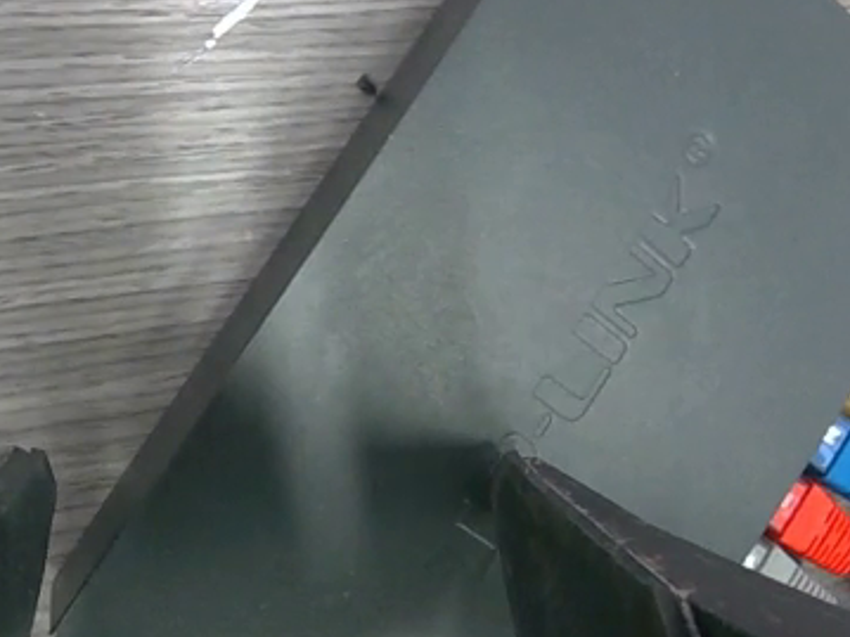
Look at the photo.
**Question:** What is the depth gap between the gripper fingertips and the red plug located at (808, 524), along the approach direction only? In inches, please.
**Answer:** Projected onto the approach axis, the distance from the fingertips to the red plug located at (808, 524) comes to 0.3 inches.

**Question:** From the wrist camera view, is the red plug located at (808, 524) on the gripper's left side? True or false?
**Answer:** False

